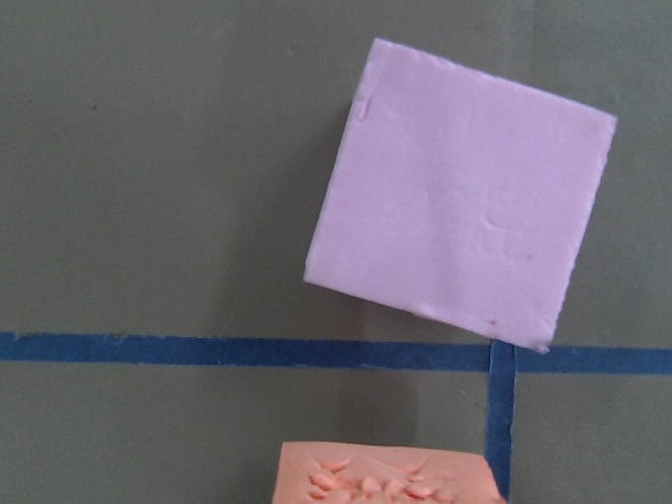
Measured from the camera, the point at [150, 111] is 17.9 cm away.
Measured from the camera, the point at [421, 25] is 18.1 cm away.
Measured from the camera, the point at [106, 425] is 18.4 cm away.
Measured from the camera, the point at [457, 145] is 12.5 cm away.
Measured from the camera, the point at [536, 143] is 12.5 cm away.
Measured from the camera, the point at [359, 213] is 12.5 cm away.
